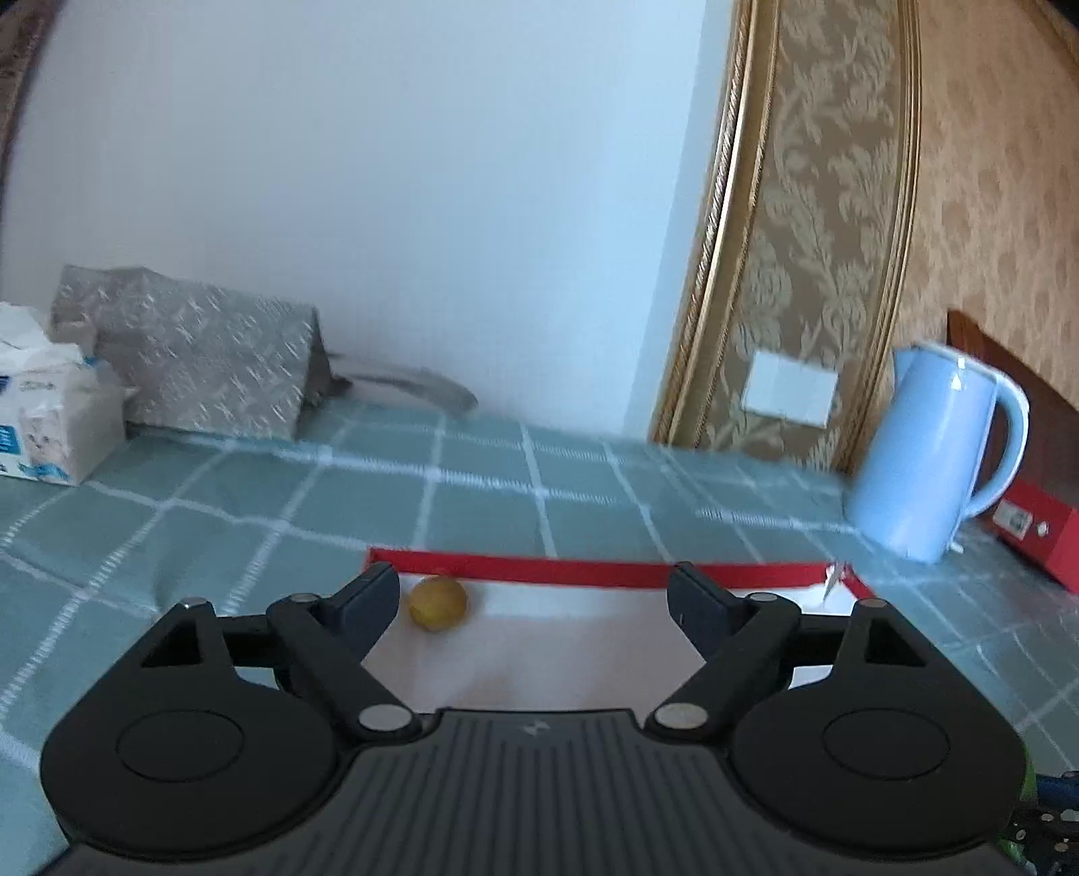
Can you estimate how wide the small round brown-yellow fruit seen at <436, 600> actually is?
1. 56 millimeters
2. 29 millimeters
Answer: 2. 29 millimeters
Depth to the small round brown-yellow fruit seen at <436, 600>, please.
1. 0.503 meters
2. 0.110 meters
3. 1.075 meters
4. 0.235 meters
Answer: 4. 0.235 meters
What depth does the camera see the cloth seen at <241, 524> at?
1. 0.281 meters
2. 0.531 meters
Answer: 1. 0.281 meters
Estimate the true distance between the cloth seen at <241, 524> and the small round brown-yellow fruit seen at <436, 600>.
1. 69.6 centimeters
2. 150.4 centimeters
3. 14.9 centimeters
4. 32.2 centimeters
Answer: 3. 14.9 centimeters
